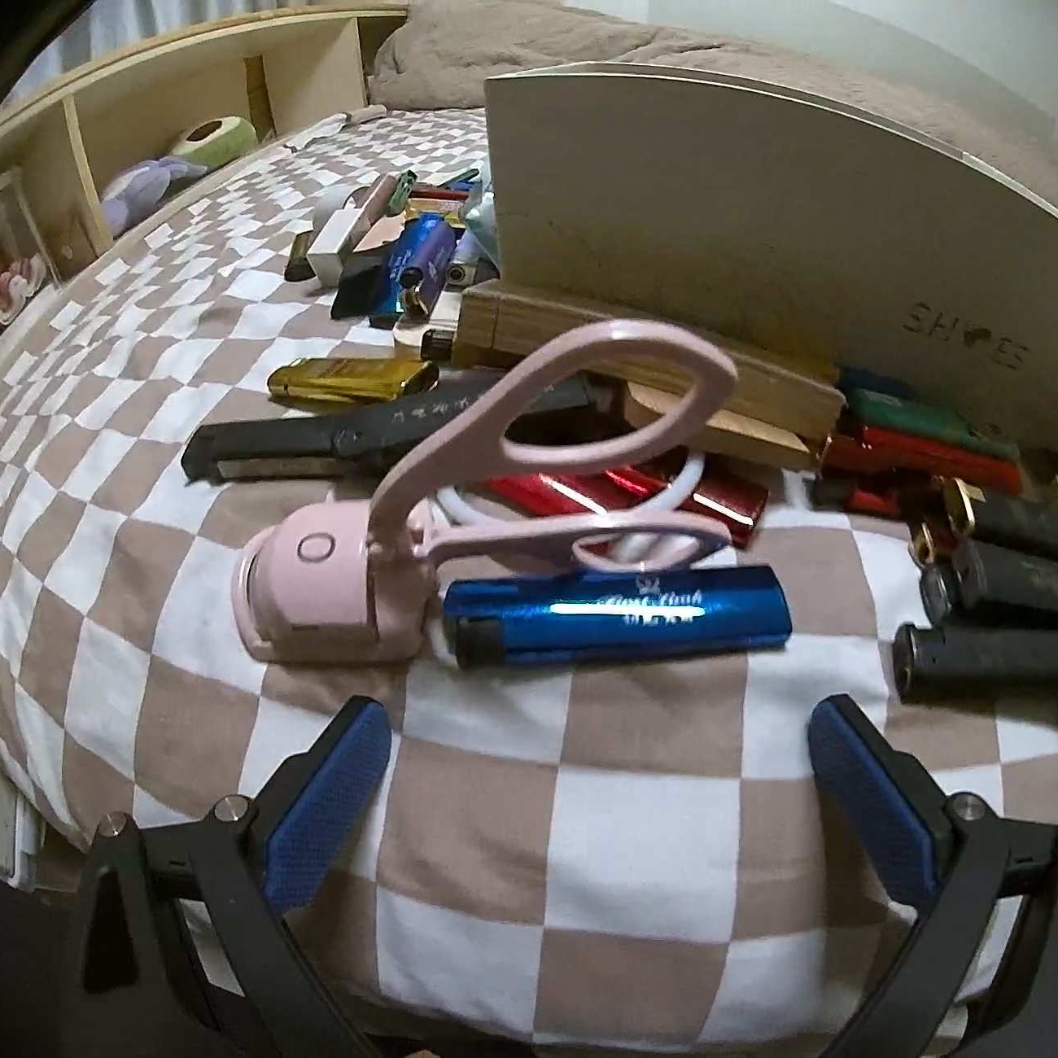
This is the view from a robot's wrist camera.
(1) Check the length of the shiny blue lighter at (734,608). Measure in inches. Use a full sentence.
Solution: Taking its longest dimension, the shiny blue lighter at (734,608) measures about 3.1 inches.
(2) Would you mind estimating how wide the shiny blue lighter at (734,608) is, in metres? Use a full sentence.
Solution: The real-world width of the shiny blue lighter at (734,608) is close to 0.020 metres.
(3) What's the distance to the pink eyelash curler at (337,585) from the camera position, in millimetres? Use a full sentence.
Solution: The range from the camera to the pink eyelash curler at (337,585) is 98 millimetres.
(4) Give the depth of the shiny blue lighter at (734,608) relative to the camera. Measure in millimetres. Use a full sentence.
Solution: The shiny blue lighter at (734,608) appears at a camera distance of 112 millimetres.
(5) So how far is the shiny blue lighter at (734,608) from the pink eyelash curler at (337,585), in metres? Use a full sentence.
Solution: The straight-line distance between the shiny blue lighter at (734,608) and the pink eyelash curler at (337,585) is 0.089 metres.
